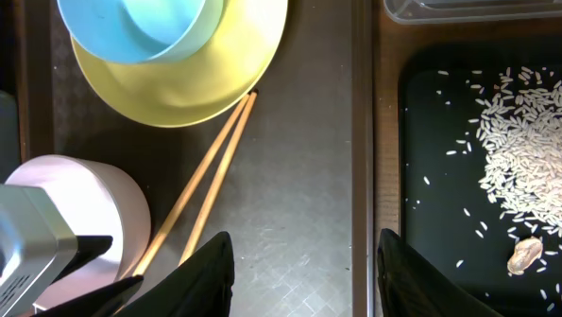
My fingers vs the black tray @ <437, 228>: how far apart, left to right (cm)? Answer: right 9.9
left or right to line up w/ the bowl @ <142, 19>? Answer: left
Given the gripper's current pointing direction, how far ahead of the fingertips is the bowl @ <142, 19> (cm)? Just the number. Answer: 20.4
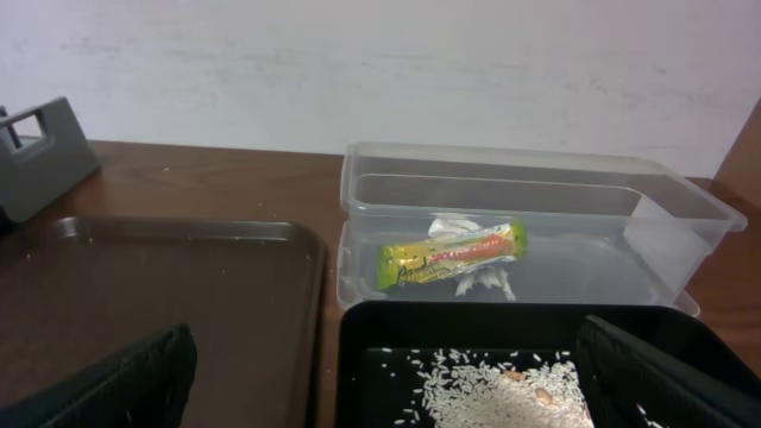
My fingers vs the black tray @ <497, 328>: how far apart, left to right (cm)? Answer: right 9.1
Given the gripper's current pointing direction, how far ahead of the fingertips is the black tray @ <497, 328> (cm)? Just the number. Answer: 15.9
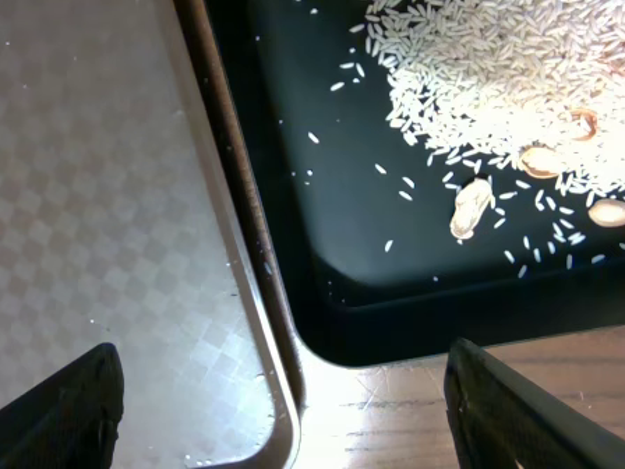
My fingers vs the black tray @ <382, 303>: how far apart, left to right (cm)? Answer: right 5.3
Given the gripper's current pointing direction, how far ahead of the fingertips is the black tray (cm)? Just the number. Answer: 11.4
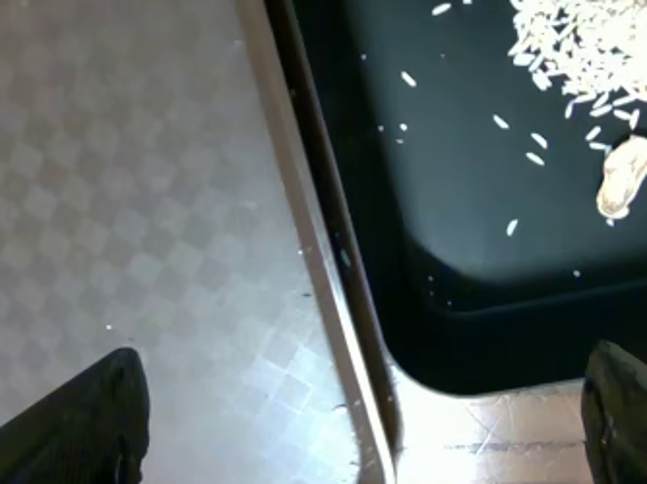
My fingers vs the black tray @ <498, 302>: how far apart, left to right (cm)? Answer: right 5.2
Given the gripper's current pointing direction, how far ahead of the fingertips is the black tray (cm)? Just the number. Answer: 11.4
